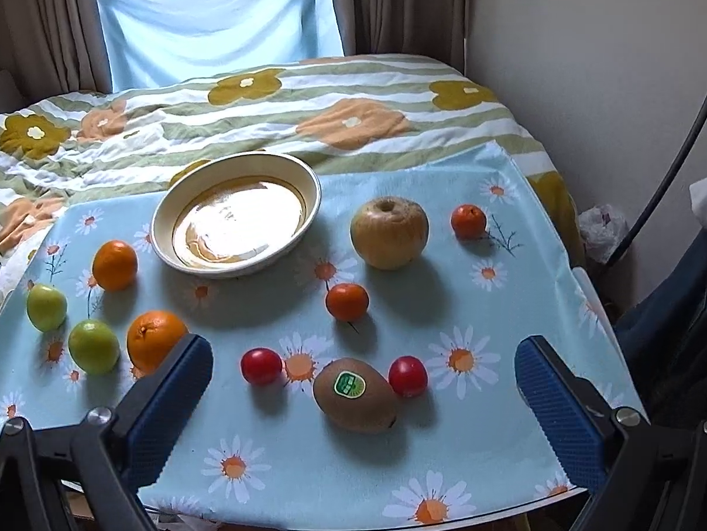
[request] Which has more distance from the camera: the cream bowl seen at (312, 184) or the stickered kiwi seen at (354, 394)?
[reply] cream bowl
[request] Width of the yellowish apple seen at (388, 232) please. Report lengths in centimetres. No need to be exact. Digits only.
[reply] 7
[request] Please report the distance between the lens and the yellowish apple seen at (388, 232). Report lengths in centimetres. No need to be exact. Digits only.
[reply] 31
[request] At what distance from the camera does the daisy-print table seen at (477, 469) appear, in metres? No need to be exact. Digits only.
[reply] 0.21
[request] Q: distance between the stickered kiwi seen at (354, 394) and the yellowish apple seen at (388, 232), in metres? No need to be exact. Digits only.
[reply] 0.14
